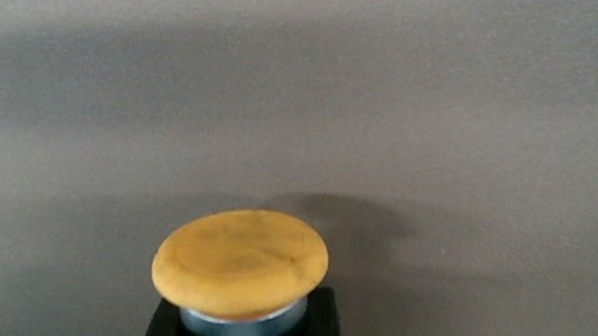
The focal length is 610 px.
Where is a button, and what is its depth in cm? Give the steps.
Location: (240, 262)
Edge pixels: (153, 265), (328, 265)
Size in pixels = 328 - 153 = 175 px
Actual size ≈ 3.9 cm
Depth = focal length · actual size / size in pixels = 610 · 3.9 / 175 = 13.6 cm
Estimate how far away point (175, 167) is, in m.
0.174
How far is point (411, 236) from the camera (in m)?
0.163
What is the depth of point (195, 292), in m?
0.129
